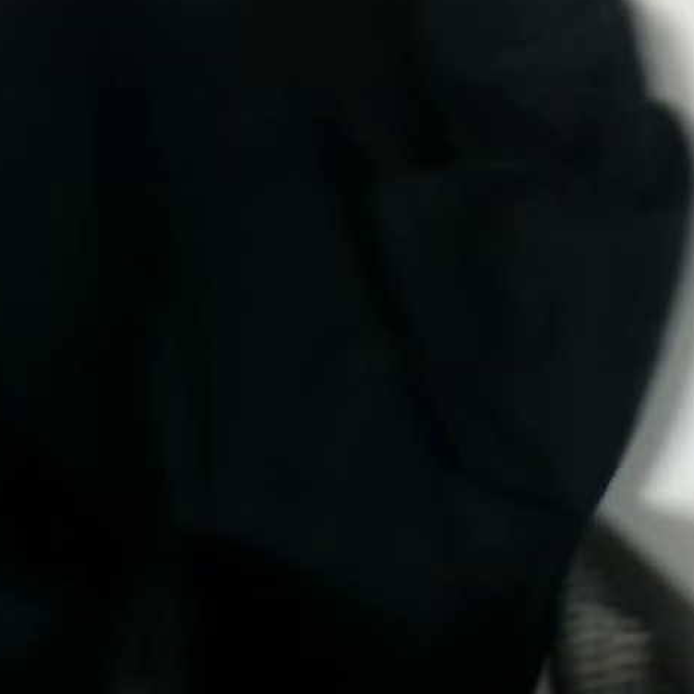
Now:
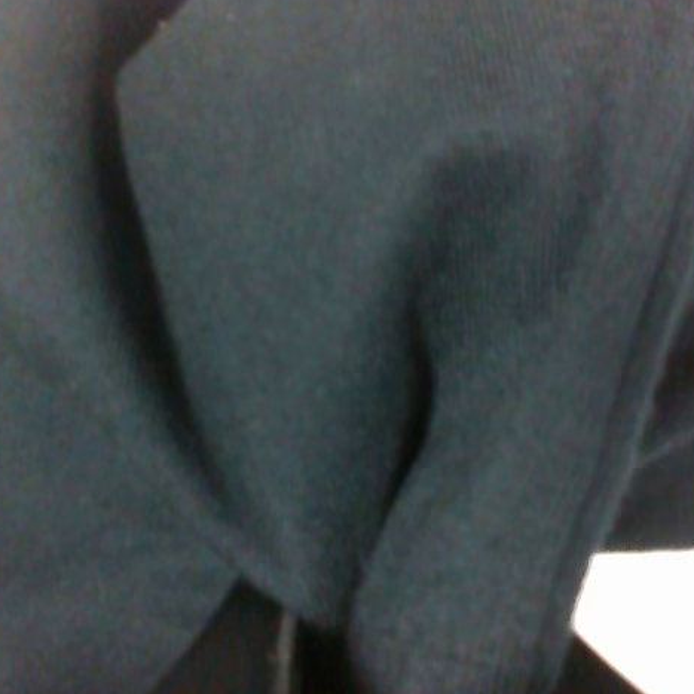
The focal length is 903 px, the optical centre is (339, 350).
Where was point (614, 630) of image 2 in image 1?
out of view
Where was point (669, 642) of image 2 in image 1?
out of view
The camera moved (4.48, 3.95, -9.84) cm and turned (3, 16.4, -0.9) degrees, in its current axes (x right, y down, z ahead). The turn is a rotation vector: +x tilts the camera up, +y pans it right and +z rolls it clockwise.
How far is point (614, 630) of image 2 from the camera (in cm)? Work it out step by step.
Same point in image 1: out of view, so can't triangulate
Depth ≈ 26.4 cm
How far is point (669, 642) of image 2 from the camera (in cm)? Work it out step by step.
Same point in image 1: out of view, so can't triangulate
Depth ≈ 26.9 cm
